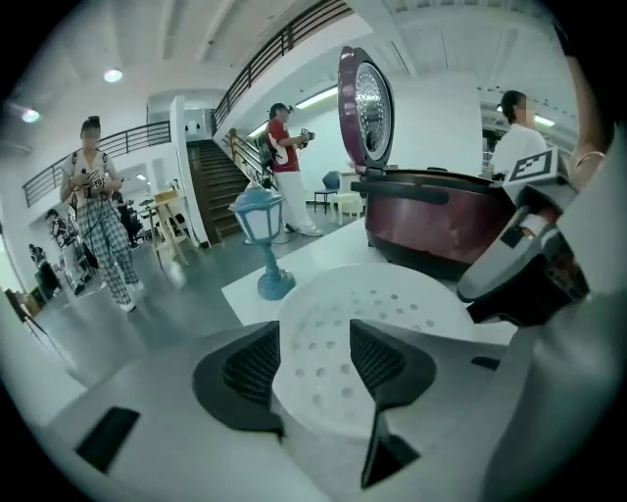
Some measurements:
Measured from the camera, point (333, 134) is 2.5 meters away.
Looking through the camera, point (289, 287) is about 0.3 meters away.
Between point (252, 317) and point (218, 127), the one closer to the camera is point (252, 317).
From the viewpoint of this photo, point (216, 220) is 2.0 meters away.
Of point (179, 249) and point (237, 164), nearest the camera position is point (179, 249).
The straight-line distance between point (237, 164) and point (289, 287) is 4.1 meters.
